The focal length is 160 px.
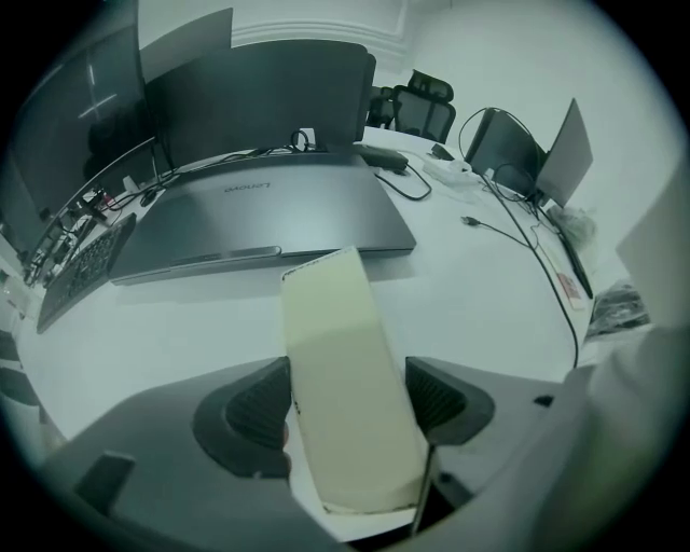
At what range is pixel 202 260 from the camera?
0.11 meters

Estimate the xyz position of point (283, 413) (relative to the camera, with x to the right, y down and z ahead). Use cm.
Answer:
(-3.5, 7.4, 6.9)

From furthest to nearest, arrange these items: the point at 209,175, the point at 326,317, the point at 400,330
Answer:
the point at 209,175
the point at 400,330
the point at 326,317

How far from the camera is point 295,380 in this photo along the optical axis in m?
0.08

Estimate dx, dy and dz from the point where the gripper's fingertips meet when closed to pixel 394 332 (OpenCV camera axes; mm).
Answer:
(29, -9, 13)

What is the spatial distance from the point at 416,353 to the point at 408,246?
9.6 centimetres

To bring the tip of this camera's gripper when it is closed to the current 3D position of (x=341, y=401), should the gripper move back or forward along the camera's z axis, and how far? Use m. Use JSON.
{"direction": "back", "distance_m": 0.042}

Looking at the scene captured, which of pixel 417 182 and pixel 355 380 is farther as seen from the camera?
pixel 417 182

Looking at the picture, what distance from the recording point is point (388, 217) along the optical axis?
0.17 metres

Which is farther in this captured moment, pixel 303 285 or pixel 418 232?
pixel 418 232

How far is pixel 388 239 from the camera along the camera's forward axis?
149mm

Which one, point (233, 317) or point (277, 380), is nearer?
point (277, 380)

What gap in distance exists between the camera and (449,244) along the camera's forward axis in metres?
0.20

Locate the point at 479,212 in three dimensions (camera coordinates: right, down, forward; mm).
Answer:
(284, -138, 280)

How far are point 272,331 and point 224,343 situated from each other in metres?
0.04

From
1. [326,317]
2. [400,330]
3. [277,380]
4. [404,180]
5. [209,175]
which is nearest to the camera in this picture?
[277,380]

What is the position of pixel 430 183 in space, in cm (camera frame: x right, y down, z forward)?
(18.6, -20.8, 31.0)

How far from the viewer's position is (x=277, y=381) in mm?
69

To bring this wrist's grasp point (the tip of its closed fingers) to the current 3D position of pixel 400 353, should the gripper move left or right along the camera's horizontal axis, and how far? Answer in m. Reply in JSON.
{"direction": "right", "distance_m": 0.033}

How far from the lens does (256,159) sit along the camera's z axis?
22.6cm

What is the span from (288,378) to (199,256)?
0.13 meters

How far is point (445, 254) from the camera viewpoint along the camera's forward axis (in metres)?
0.18

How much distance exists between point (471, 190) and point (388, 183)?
0.30 meters

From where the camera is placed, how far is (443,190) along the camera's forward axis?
0.30 meters

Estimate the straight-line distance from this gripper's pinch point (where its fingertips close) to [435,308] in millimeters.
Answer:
83

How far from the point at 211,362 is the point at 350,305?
111 millimetres

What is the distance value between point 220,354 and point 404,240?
18.5 centimetres
